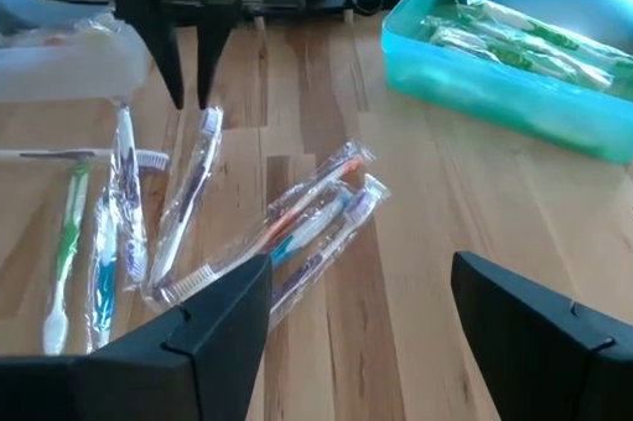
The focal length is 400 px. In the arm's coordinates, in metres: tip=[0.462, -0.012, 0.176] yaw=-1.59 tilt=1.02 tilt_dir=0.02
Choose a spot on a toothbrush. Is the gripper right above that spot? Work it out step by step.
Toothbrush: pixel (206, 149)
Where the gripper would land: (369, 401)
Offset right in the image ~ -0.139 m
Offset up in the image ~ 0.211 m
Image right, in the arm's axes = (cos(yaw), sin(yaw)) = (cos(-1.59), sin(-1.59)) = (-0.019, -1.000)
Image up, in the arm's axes = (-sin(yaw), cos(yaw)) = (1.000, -0.019)
Move = offset right * image right + offset up * image up = -0.139 * (-0.019, -1.000) + 0.211 * (1.000, -0.019) = (0.214, 0.135) m
New position = tip + move = (0.462, -0.012) + (0.214, 0.135) = (0.676, 0.123) m
Distance to move = sqrt(0.214**2 + 0.135**2) = 0.253 m
Lined up (within 0.02 m)? 0.253 >= 0.02, so no
